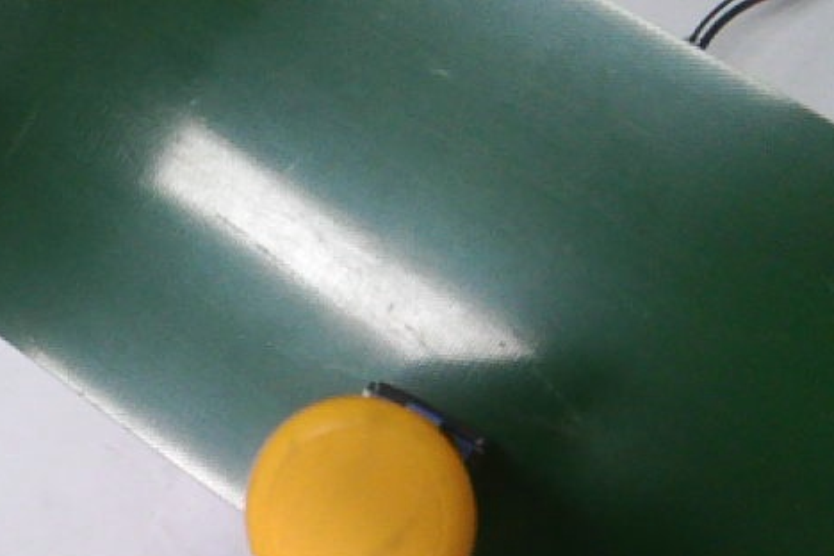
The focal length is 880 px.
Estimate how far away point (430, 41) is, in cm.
21.2
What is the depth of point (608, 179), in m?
0.203
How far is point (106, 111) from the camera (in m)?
0.231
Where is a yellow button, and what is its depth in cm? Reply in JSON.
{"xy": [362, 498], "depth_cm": 13.3}
